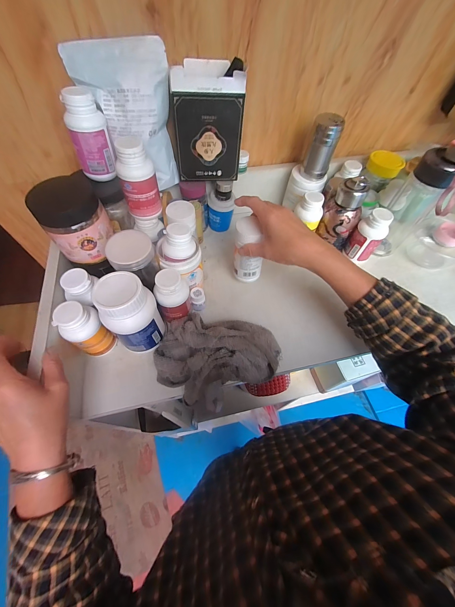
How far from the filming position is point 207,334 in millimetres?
373

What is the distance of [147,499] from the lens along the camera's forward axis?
114.9 centimetres

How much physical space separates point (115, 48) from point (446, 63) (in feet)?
1.829

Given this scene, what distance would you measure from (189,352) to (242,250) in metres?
0.182

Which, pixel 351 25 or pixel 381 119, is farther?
pixel 381 119

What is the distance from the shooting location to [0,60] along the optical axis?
0.313 metres

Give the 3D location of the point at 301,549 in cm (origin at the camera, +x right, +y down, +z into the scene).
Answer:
(5.8, 19.1, 18.7)

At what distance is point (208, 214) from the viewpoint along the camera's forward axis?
1.722 feet

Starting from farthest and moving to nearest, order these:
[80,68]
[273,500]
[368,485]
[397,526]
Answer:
[80,68], [273,500], [368,485], [397,526]

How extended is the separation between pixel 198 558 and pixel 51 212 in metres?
0.420

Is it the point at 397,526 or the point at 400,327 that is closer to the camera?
the point at 397,526

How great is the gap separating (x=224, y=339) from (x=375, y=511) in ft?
0.796

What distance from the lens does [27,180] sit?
44.5cm

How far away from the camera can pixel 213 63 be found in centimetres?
35.5

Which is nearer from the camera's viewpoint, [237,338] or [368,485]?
[368,485]

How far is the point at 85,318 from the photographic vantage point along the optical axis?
329 millimetres

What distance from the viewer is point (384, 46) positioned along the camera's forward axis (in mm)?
395

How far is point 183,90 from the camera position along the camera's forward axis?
347 millimetres

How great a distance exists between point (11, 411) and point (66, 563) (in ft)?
0.535

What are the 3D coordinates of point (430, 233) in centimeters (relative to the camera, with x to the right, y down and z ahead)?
(47.1, -16.2, 56.1)

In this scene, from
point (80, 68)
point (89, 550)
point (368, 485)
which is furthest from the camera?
point (80, 68)

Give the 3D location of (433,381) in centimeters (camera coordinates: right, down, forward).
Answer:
(23.1, 8.7, 27.0)

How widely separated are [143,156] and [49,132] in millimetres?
191
